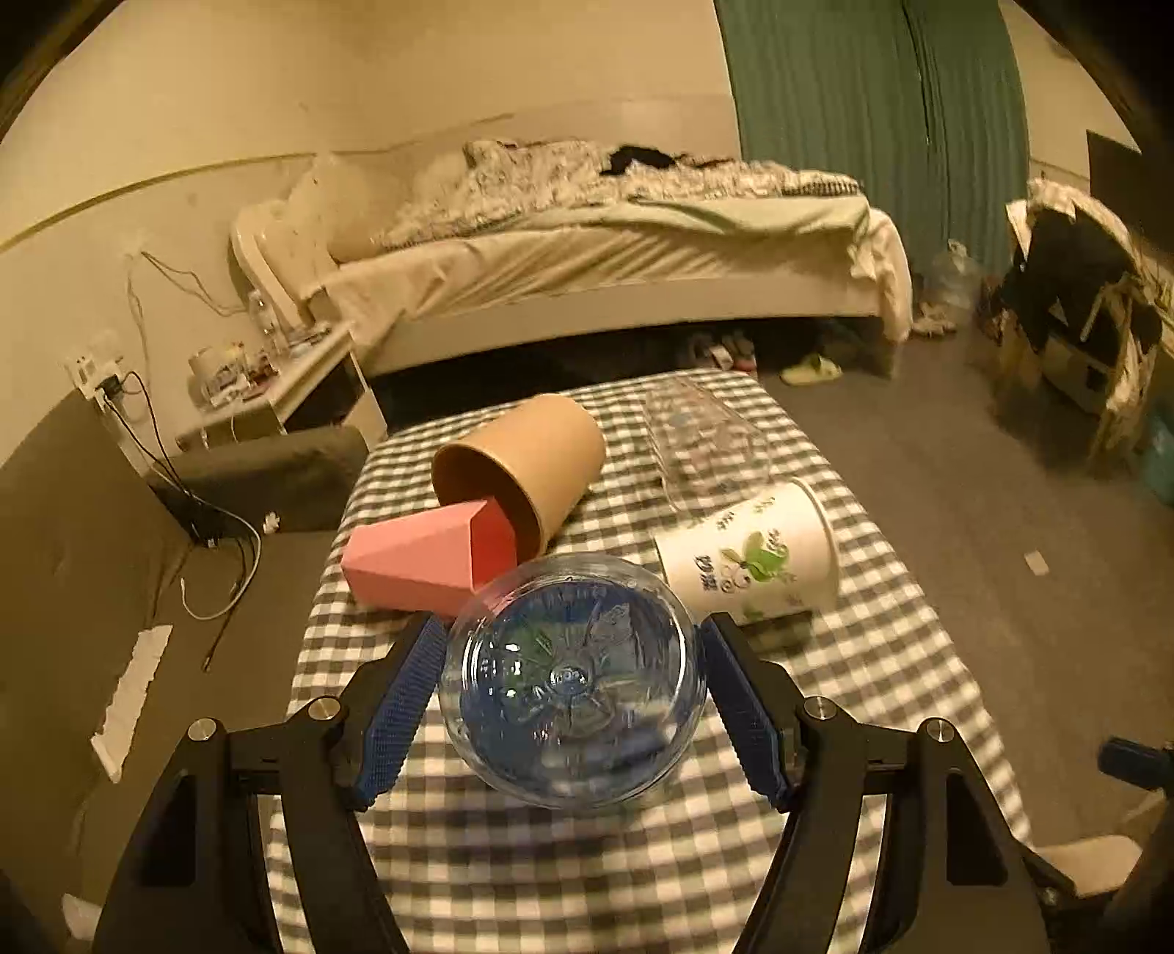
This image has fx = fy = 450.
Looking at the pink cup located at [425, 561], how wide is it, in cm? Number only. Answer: 6.0
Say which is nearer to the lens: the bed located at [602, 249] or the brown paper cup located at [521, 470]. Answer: brown paper cup
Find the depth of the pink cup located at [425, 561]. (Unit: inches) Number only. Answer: 9.0
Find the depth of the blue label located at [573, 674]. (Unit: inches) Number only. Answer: 4.2
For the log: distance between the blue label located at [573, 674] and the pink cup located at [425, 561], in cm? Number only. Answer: 14.4
